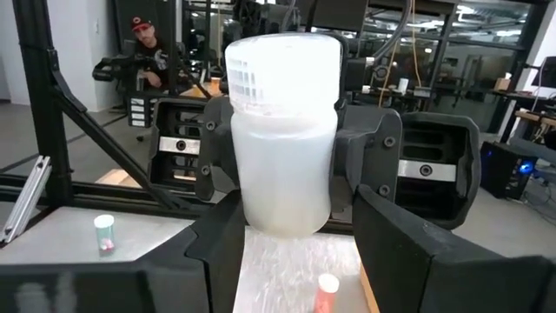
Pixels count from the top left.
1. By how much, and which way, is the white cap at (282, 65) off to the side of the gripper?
Left: 0.9 cm.
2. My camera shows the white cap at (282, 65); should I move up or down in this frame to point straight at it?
Up.
